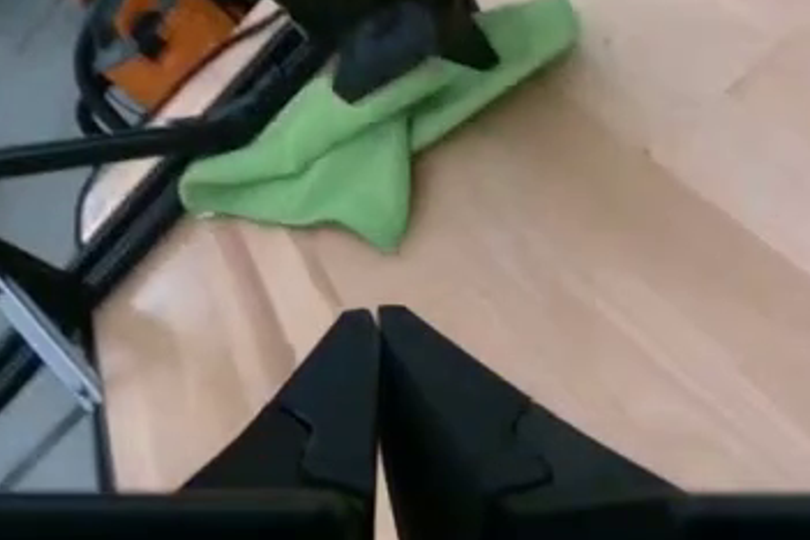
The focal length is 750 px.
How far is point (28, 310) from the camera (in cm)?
65.1
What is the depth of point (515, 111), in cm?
46.4
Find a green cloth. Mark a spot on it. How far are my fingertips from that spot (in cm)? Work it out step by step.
Where the fingertips would meet: pixel (370, 338), depth ≈ 10.9 cm
Green cloth: pixel (324, 169), depth ≈ 53.7 cm
Ahead = object depth - fingertip depth = 53.7 - 10.9 = 42.8 cm
Right of the fingertips ≈ 0.8 cm
Down from the fingertips ≈ -4.8 cm
Total distance = sqrt(ahead^2 + right^2 + down^2) = sqrt(42.8^2 + 0.8^2 + (-4.8)^2) = 43.1 cm
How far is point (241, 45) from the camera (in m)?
0.767
